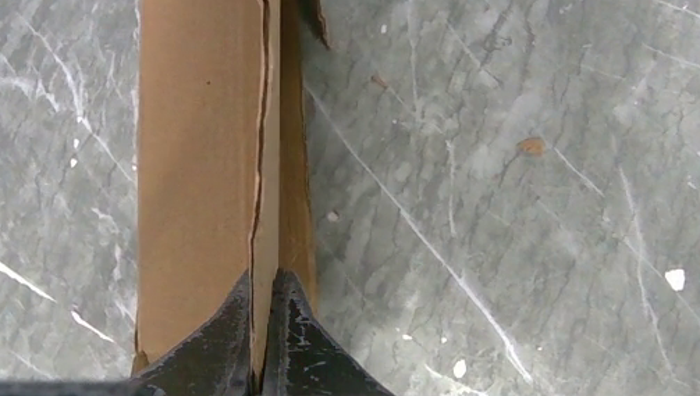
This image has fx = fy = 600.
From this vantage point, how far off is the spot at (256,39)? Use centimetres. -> 21.9 centimetres or so.
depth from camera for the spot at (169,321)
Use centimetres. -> Close to 22.0 centimetres.
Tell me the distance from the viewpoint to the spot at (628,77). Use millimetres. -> The depth is 298 millimetres.
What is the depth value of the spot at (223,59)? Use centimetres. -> 22.2 centimetres or so.
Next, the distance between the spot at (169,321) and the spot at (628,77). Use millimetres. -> Somewhere around 238 millimetres.
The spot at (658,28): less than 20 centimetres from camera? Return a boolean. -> false
